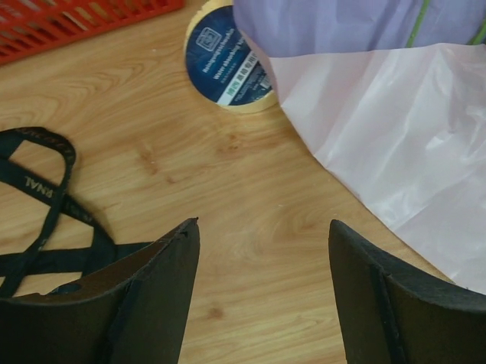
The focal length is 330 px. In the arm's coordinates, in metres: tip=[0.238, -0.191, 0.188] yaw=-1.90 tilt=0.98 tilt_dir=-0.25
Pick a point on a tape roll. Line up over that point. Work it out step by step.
Tape roll: pixel (227, 74)
Going straight down, the gripper lands at: (282, 221)
Gap right in the picture ≈ -0.049 m
Gap up in the picture ≈ 0.131 m
Picture right, in the arm's axes = (cos(yaw), sin(yaw)) = (cos(-1.90), sin(-1.90)) = (-0.323, -0.946)
Picture up, in the arm's axes = (-sin(yaw), cos(yaw)) = (0.946, -0.323)
Move = gap right × picture right + gap up × picture up = -0.049 × (-0.323, -0.946) + 0.131 × (0.946, -0.323) = (0.140, 0.004) m
New position = tip + move = (0.238, -0.191) + (0.140, 0.004) = (0.378, -0.187) m
Length of the move = √(0.140² + 0.004²) = 0.140 m
Lined up to begin with (within 0.02 m)? 0.140 ≥ 0.02, so no
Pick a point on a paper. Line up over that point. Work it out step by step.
Paper: pixel (466, 179)
Going straight down, the gripper lands at: (282, 221)
Gap right in the picture ≈ 0.175 m
Gap up in the picture ≈ 0.043 m
Picture right, in the arm's axes = (cos(yaw), sin(yaw)) = (cos(-1.90), sin(-1.90)) = (-0.323, -0.946)
Picture up, in the arm's axes = (-sin(yaw), cos(yaw)) = (0.946, -0.323)
Move = gap right × picture right + gap up × picture up = 0.175 × (-0.323, -0.946) + 0.043 × (0.946, -0.323) = (-0.016, -0.179) m
New position = tip + move = (0.238, -0.191) + (-0.016, -0.179) = (0.222, -0.370) m
Length of the move = √((-0.016)² + (-0.179)²) = 0.180 m
Lined up to begin with (within 0.02 m)? 0.180 ≥ 0.02, so no
